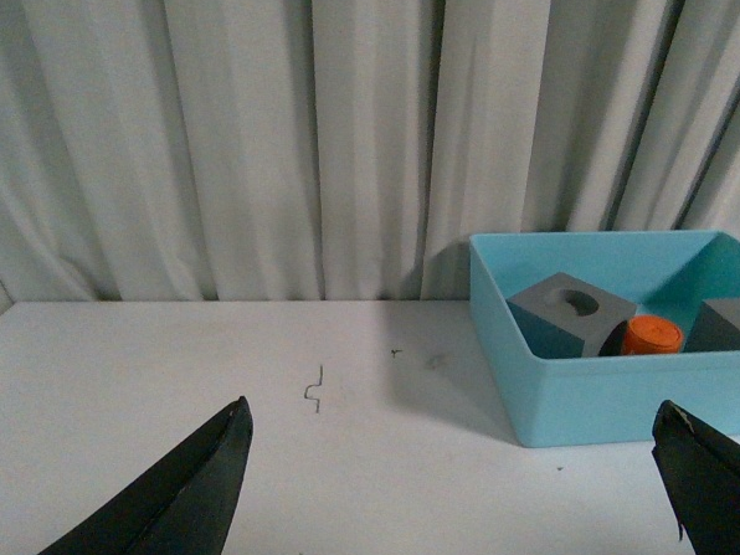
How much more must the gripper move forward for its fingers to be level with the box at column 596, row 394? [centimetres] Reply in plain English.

22.4 cm along the approach axis.

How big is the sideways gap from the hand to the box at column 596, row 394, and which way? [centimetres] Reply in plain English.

14.9 cm to the right.

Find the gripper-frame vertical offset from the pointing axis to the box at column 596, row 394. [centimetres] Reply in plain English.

Go 18.9 cm down.

